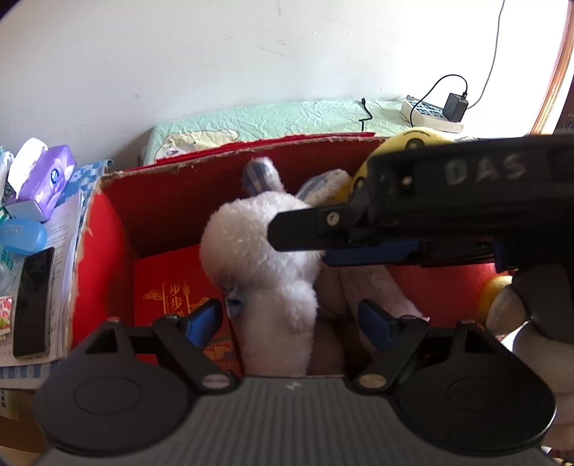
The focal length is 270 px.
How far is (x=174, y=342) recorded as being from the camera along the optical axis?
76 mm

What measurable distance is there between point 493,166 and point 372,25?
620 millimetres

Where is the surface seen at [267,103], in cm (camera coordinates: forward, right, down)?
(53.4, -6.3, -29.7)

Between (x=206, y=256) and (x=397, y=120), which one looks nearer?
(x=206, y=256)

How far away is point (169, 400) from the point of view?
0.159ft

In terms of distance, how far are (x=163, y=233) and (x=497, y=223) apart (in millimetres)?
234

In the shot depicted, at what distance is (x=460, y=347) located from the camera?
6.8 centimetres

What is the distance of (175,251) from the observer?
0.221 meters

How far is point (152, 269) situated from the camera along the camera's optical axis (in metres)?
0.208

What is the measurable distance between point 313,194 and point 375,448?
0.545ft

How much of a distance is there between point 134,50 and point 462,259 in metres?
0.568

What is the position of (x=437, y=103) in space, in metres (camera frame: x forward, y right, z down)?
(0.671, 0.443, -0.422)

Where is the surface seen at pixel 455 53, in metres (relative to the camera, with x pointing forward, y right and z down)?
(0.534, 0.466, -0.541)

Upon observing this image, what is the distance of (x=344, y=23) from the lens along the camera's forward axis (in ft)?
1.403

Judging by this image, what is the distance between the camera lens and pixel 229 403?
5.1 centimetres

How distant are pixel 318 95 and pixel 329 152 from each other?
17.11 inches

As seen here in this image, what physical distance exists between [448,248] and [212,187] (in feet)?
0.556

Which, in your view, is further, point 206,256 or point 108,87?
point 108,87

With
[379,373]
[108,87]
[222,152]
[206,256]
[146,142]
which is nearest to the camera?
[379,373]

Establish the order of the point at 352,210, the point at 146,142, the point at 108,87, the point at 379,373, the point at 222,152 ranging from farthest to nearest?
the point at 146,142 > the point at 108,87 > the point at 222,152 > the point at 352,210 > the point at 379,373

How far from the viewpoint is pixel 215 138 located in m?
0.428

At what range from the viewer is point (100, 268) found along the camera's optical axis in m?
0.139

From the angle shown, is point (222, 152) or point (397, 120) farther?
point (397, 120)
